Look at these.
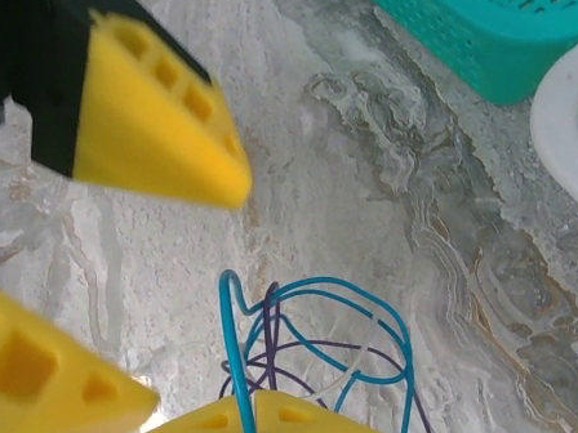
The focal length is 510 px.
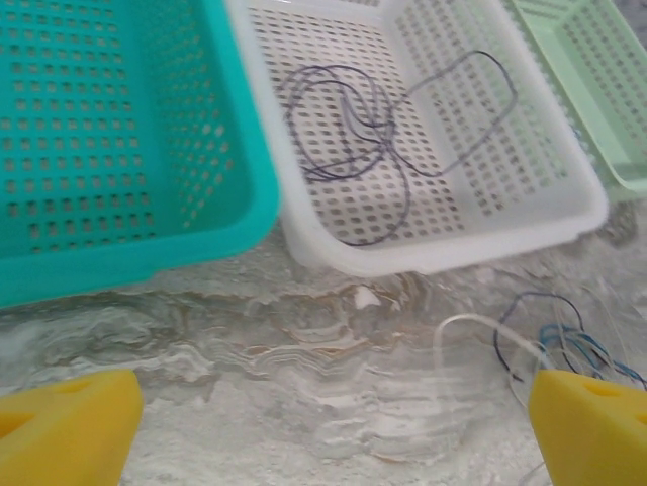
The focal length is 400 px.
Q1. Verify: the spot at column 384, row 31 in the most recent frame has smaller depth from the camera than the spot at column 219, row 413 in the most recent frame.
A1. no

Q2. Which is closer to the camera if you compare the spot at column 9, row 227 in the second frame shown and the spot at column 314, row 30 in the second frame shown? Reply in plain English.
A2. The spot at column 9, row 227 in the second frame shown and the spot at column 314, row 30 in the second frame shown differ in depth, and the closer of them is the spot at column 9, row 227 in the second frame shown.

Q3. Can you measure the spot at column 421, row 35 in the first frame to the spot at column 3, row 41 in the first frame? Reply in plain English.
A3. From the spot at column 421, row 35 in the first frame to the spot at column 3, row 41 in the first frame it is 9.8 inches.

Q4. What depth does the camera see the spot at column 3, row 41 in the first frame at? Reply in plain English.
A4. From where the picture was taken, the spot at column 3, row 41 in the first frame is about 5.1 inches away.

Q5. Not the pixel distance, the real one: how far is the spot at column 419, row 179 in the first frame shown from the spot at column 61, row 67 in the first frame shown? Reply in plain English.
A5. The distance of the spot at column 419, row 179 in the first frame shown from the spot at column 61, row 67 in the first frame shown is about 8.3 inches.

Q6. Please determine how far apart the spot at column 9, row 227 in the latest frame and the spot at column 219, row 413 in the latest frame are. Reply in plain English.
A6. Going straight from the spot at column 9, row 227 in the latest frame to the spot at column 219, row 413 in the latest frame covers 6.4 inches.

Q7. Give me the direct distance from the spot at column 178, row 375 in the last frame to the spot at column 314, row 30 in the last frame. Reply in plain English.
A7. The Euclidean distance from the spot at column 178, row 375 in the last frame to the spot at column 314, row 30 in the last frame measures 13.6 inches.

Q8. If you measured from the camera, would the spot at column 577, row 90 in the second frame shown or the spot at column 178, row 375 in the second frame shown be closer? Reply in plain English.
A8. Of the spot at column 577, row 90 in the second frame shown and the spot at column 178, row 375 in the second frame shown, nearest the camera position is the spot at column 178, row 375 in the second frame shown.

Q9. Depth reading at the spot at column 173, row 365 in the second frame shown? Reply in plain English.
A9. In camera coordinates, the spot at column 173, row 365 in the second frame shown has a depth of 9.3 inches.

